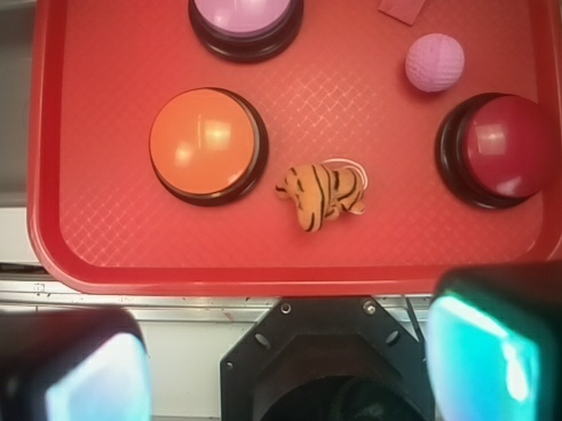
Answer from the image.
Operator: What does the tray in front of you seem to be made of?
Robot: Plastic
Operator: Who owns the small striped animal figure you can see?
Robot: Can't tell from the photo
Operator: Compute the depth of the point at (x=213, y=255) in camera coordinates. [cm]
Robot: 29 centimeters
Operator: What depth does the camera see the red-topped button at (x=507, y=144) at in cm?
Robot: 25 centimeters
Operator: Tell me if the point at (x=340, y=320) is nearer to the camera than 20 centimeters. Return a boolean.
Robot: false
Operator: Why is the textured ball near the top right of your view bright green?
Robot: It isn't green; the textured ball is pink.
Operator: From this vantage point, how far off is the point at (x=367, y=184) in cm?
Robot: 29 centimeters
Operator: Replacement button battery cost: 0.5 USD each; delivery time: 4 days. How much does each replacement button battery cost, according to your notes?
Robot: 0.5 USD
